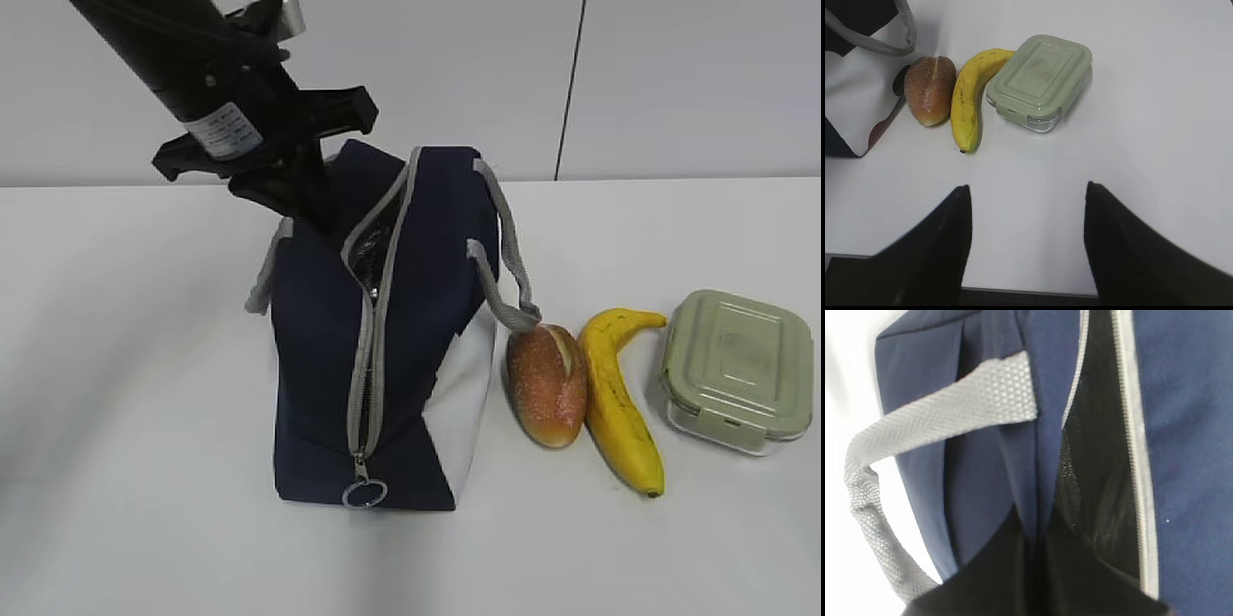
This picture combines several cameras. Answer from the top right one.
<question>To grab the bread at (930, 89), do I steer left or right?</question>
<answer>left</answer>
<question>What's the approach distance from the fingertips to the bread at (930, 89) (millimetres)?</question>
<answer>305</answer>
